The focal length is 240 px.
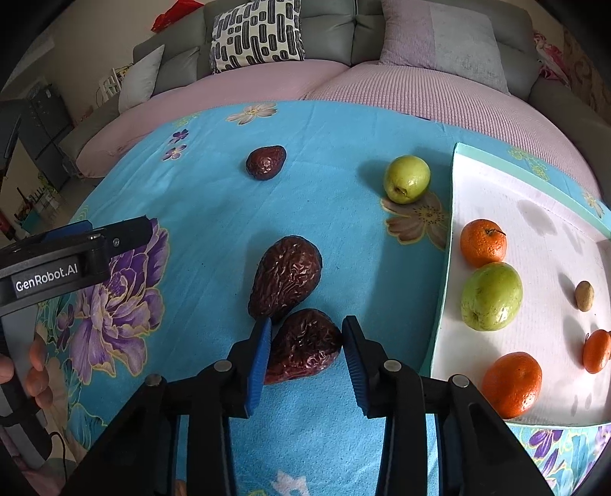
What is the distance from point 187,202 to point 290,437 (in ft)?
0.750

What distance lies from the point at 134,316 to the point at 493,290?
255 mm

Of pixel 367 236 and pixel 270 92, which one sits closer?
pixel 367 236

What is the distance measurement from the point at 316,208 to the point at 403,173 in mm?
76

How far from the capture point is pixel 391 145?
224 mm

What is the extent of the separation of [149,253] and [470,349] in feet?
0.879

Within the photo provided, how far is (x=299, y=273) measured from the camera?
0.129 m

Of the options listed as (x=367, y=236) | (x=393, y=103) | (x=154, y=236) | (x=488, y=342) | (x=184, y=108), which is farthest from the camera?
(x=184, y=108)

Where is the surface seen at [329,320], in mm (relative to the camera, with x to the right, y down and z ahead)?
(13, 30, 118)

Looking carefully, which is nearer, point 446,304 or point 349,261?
point 446,304

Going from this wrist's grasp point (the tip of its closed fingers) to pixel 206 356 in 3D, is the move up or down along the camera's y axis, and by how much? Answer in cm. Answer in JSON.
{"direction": "down", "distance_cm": 2.4}

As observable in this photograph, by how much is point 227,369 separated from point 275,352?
0.039 m

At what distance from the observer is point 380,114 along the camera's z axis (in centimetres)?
26.5

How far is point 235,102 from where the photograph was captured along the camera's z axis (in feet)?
1.365

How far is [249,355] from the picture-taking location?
8.5 cm

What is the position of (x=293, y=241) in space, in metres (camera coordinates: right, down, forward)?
(-0.006, -0.012, 0.135)

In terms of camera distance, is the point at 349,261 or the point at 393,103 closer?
the point at 349,261

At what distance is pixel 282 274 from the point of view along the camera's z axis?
13.0cm

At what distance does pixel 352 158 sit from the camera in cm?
21.9

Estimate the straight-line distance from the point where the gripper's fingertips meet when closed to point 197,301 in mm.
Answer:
83

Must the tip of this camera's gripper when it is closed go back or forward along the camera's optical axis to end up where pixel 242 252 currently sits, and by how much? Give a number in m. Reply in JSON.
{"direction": "forward", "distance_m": 0.044}

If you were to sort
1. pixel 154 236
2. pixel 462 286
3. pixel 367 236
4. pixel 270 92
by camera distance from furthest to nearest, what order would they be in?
pixel 270 92, pixel 154 236, pixel 367 236, pixel 462 286

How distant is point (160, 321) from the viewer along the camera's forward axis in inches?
5.96

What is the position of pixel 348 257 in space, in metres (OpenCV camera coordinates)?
(0.030, -0.004, 0.159)

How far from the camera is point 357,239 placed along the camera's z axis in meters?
0.166

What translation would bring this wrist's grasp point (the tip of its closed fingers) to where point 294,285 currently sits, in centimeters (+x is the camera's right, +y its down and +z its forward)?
(-0.6, -2.4, 0.0)

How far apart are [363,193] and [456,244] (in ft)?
0.293
